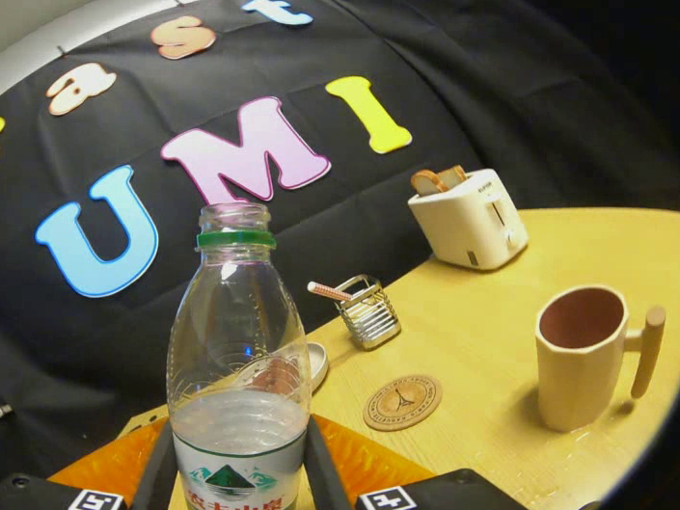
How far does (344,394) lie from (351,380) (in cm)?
3.6

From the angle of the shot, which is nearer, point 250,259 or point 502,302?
point 250,259

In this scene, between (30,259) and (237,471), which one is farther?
(30,259)

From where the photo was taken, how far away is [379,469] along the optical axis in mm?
88

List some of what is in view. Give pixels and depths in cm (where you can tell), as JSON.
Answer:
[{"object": "round coaster", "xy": [402, 402], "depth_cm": 31.4}, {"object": "small dish", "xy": [314, 365]}, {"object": "cup", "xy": [581, 356]}, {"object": "toaster", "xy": [470, 217], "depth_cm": 49.9}, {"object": "wire rack", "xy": [368, 308]}]

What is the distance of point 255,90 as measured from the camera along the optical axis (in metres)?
0.731

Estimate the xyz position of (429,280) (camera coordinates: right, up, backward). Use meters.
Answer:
(0.197, -0.056, -0.668)

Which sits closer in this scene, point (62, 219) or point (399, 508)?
point (399, 508)

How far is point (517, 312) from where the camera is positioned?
15.51 inches

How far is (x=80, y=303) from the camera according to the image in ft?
1.824

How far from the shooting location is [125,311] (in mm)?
591

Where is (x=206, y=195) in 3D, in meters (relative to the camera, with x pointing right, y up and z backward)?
(-0.292, 0.163, -0.661)

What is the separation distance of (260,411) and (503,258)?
525 millimetres

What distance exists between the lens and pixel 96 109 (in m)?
0.591

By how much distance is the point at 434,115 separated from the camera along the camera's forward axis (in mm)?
943

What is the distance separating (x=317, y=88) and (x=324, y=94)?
0.106 feet

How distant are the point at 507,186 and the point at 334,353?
0.932m

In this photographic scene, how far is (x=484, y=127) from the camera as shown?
94.8cm
